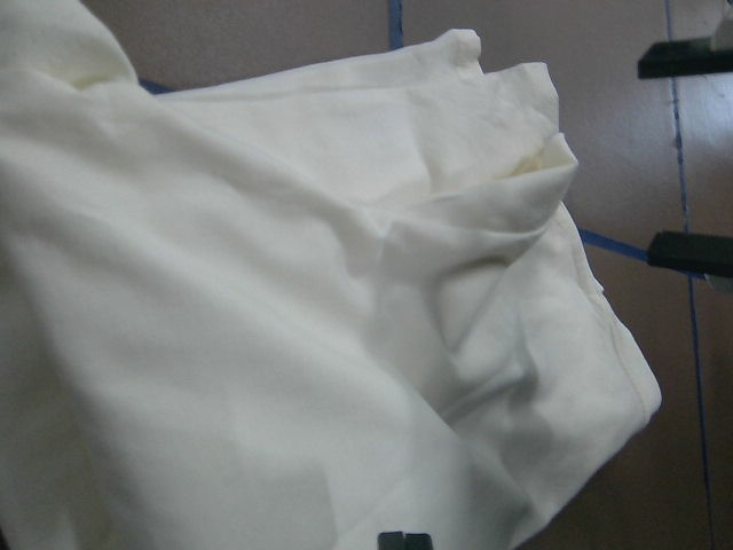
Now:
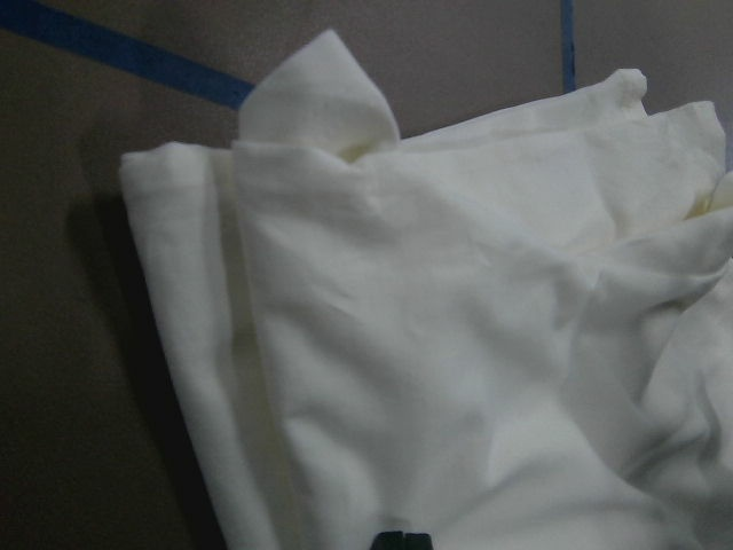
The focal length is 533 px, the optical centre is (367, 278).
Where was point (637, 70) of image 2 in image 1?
[471, 31]
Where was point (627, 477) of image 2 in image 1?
[444, 416]
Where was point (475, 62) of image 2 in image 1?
[283, 17]
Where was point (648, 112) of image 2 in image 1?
[484, 73]
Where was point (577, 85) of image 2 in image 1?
[404, 43]
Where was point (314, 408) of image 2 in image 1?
[68, 349]
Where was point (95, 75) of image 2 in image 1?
out of view
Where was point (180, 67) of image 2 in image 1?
out of view
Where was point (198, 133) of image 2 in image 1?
out of view
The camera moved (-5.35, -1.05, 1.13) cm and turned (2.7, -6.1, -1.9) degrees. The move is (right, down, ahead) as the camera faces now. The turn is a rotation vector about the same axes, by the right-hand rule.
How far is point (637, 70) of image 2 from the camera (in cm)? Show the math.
Match in image 1: (471, 31)
Lens distortion: small
Corrected for the turn = (471, 31) rotated by (-2.7, 6.1, 1.9) degrees = (536, 59)
Parallax in x = 536 - 637 = -101 px
Pixels from centre = 536 - 367 = 169 px
Depth = (focal length * move right - pixels from centre * move ahead) / parallax = (533 * (-5.35) - 169 * 1.13) / (-101) = (-2851.55 - 190.97) / (-101) = -3042.52 / (-101) = 30.1 cm
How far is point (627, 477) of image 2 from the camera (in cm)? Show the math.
Match in image 1: (444, 416)
Lens distortion: small
Corrected for the turn = (444, 416) rotated by (-2.7, 6.1, 1.9) degrees = (499, 450)
Parallax in x = 499 - 627 = -128 px
Pixels from centre = 499 - 367 = 132 px
Depth = (focal length * move right - pixels from centre * move ahead) / parallax = (533 * (-5.35) - 132 * 1.13) / (-128) = (-2851.55 - 149.16) / (-128) = -3000.71 / (-128) = 23.4 cm
